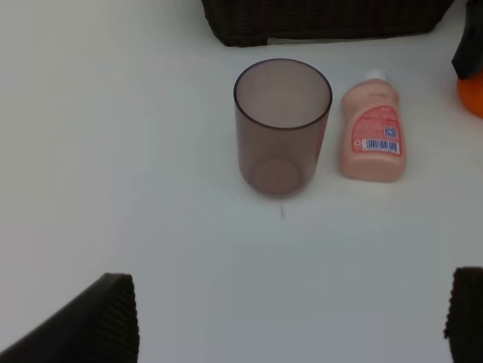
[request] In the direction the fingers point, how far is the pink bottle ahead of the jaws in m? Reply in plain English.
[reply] Something like 0.280 m.
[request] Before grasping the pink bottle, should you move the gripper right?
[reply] yes
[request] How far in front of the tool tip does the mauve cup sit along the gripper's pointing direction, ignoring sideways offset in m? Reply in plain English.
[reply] 0.262 m forward.
